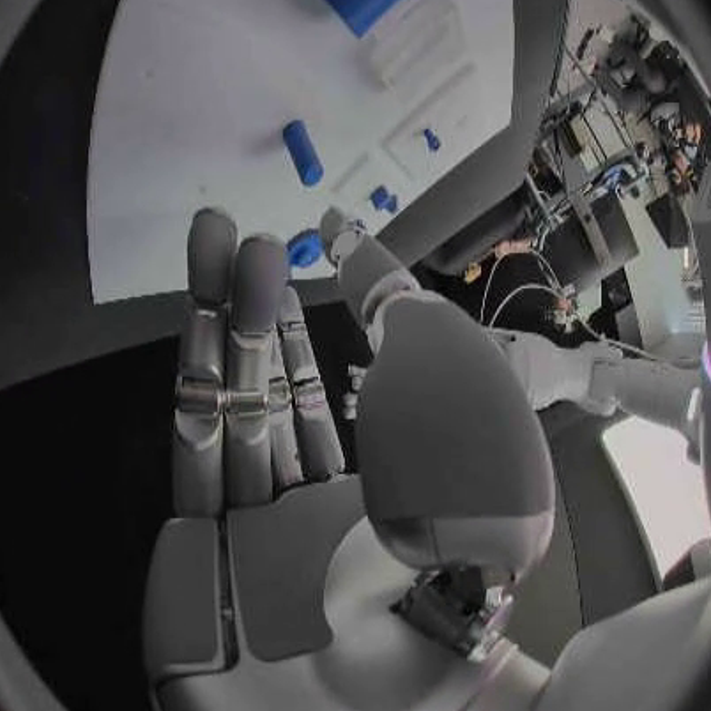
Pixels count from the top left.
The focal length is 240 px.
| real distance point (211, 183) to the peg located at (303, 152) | 8.3 centimeters |
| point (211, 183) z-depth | 14.6 centimeters |
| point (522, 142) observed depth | 31.0 centimeters |
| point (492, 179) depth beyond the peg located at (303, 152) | 29.2 centimeters |
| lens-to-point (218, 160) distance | 13.2 centimeters |
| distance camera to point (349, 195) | 25.9 centimeters |
